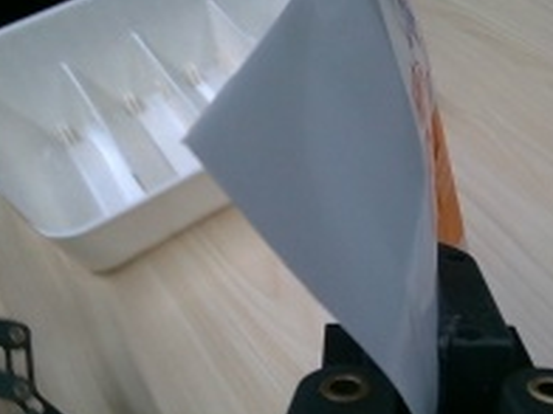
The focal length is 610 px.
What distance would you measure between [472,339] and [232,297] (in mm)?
291

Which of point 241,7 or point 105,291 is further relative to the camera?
point 241,7

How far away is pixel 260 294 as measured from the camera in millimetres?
358

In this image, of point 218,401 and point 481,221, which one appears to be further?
point 481,221

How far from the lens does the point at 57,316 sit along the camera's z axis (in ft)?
1.227

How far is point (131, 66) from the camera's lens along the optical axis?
17.81 inches

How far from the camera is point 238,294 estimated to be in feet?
1.182

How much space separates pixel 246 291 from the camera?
0.360 metres

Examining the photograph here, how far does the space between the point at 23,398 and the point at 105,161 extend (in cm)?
22.2

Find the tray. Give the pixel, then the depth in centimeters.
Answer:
[105,116], 46.3 centimeters

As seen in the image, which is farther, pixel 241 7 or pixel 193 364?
pixel 241 7

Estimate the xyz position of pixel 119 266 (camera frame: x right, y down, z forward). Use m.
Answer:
(-0.095, 0.037, 0.389)

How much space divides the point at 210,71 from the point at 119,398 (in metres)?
0.256

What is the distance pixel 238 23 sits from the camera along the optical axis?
472 millimetres

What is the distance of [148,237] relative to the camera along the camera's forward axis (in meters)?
0.378

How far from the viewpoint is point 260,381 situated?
0.323 metres

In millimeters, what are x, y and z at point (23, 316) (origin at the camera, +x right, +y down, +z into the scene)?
(-148, 66, 378)

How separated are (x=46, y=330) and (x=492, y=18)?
0.394 meters
